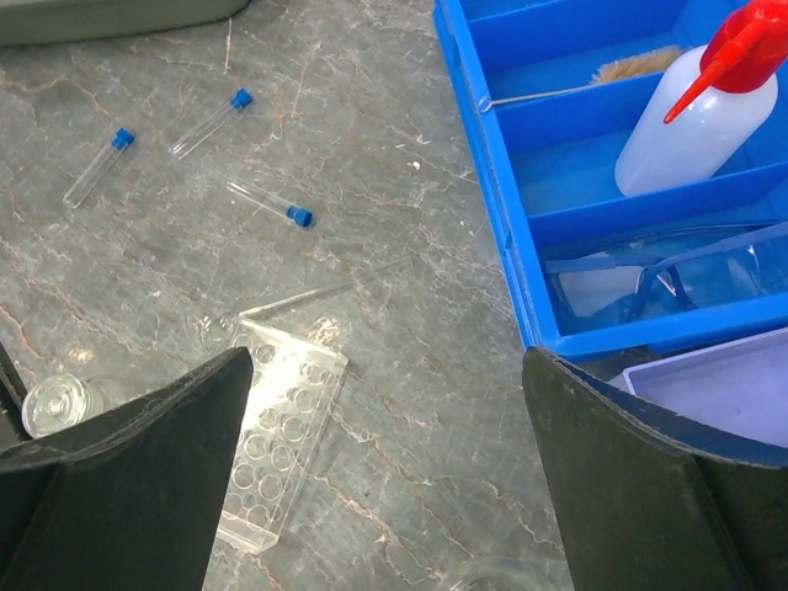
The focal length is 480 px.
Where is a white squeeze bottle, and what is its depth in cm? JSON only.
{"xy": [691, 122], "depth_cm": 26.2}
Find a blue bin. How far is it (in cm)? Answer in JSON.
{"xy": [546, 153], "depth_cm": 37.5}
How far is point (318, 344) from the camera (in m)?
0.36
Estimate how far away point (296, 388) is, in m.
0.35
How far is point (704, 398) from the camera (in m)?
0.31
